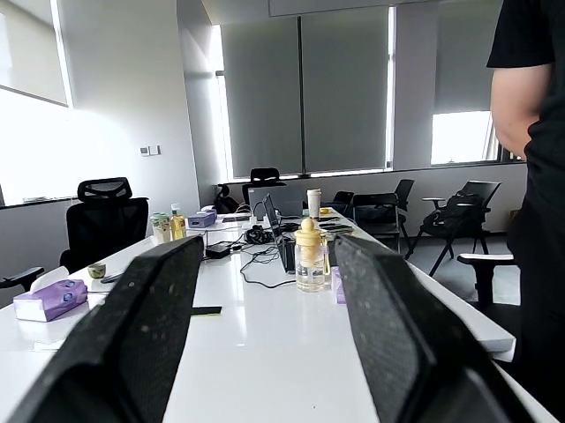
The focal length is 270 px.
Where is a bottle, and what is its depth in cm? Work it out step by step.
Pixel: (309, 256)
Endpoints: (307, 219), (310, 291)
Apparent size = sqrt((310 - 307)^2 + (291 - 219)^2) = 72 px
Physical size: about 18.5 cm
Distance from the camera = focal length * physical size / apparent size = 270 * 18.5 / 72 = 69.4 cm
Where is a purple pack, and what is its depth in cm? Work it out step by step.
Pixel: (54, 300)
Endpoints: (46, 286), (56, 316)
Apparent size = sqrt((56 - 46)^2 + (316 - 286)^2) = 32 px
Physical size: about 7.8 cm
Distance from the camera = focal length * physical size / apparent size = 270 * 7.8 / 32 = 65.8 cm
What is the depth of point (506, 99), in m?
0.50
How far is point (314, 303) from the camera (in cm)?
62.6
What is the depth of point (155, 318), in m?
0.07
